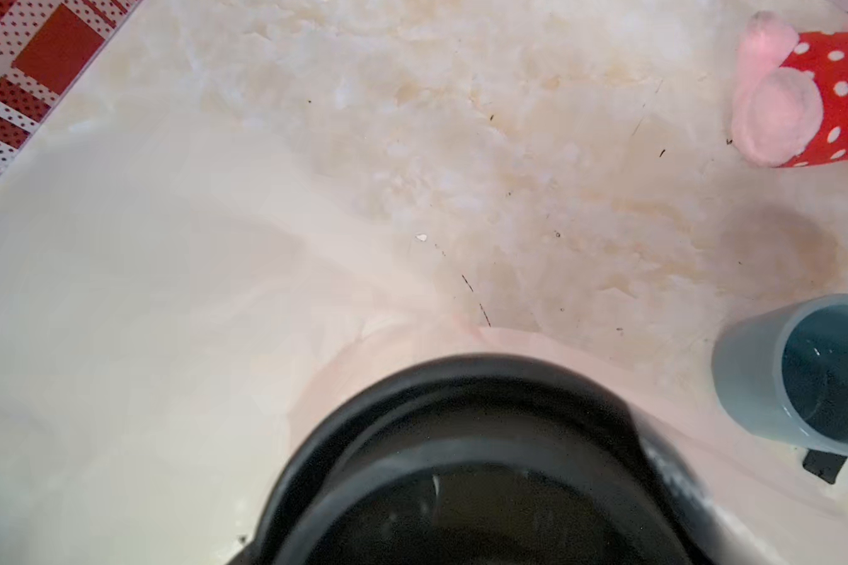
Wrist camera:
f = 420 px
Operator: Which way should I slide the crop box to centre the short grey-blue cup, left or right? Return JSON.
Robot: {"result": "right"}
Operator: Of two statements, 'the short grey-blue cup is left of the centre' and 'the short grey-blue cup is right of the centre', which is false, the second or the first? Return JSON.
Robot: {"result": "the first"}
